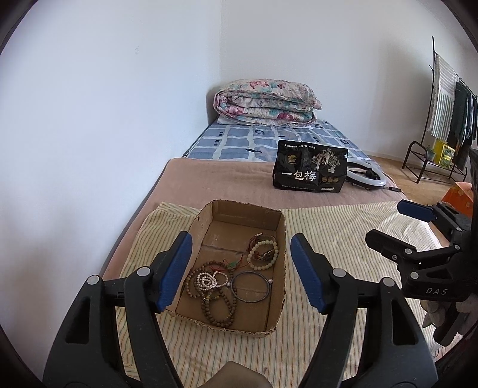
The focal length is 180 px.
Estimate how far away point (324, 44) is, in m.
1.16
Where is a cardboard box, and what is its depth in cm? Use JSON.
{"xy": [279, 301], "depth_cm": 23.2}
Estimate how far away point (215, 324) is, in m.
0.23
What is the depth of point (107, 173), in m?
0.34
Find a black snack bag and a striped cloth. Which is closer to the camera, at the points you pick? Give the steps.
Black snack bag: pixel (310, 170), depth ≈ 53.2 cm
Striped cloth: pixel (329, 233), depth ≈ 40.9 cm
Depths: 40.9 < 53.2
Answer: striped cloth
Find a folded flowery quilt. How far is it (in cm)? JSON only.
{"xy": [266, 102], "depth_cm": 113.0}
